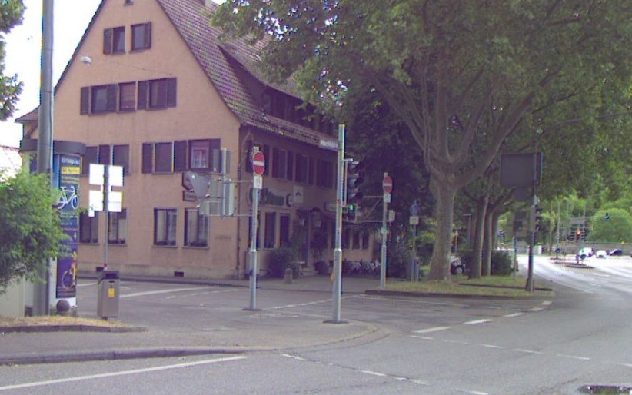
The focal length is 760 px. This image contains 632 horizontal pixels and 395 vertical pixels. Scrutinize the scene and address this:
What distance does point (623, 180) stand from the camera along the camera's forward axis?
58.1 m

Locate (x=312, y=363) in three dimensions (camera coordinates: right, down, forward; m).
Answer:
(-0.06, 2.07, 9.92)

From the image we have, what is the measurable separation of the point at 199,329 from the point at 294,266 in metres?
22.6

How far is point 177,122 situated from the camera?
33.6 meters

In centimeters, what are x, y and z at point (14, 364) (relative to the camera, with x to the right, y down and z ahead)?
(-353, 189, 837)

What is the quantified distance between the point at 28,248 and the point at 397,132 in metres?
27.9

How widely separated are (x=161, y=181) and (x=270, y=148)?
536 centimetres

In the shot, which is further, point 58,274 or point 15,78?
point 58,274

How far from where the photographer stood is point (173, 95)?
33.8 metres

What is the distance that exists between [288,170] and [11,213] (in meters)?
26.9

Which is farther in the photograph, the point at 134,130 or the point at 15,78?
the point at 134,130

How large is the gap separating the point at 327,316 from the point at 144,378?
26.9ft

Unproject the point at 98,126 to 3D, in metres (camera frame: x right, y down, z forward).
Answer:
(-10.34, -3.32, 35.20)

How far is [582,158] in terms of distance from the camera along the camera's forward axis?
1800 inches

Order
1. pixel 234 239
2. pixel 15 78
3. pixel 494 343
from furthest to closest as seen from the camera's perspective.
pixel 234 239 > pixel 494 343 > pixel 15 78

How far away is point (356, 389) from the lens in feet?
27.6

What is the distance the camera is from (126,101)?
34590 mm

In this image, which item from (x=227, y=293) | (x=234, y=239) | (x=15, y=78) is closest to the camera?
(x=15, y=78)

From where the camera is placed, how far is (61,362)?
28.4 feet

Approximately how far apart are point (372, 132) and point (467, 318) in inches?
791

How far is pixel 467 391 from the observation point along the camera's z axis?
8.54m

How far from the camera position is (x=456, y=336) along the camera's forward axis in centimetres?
1396

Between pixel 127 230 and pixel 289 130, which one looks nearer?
pixel 127 230
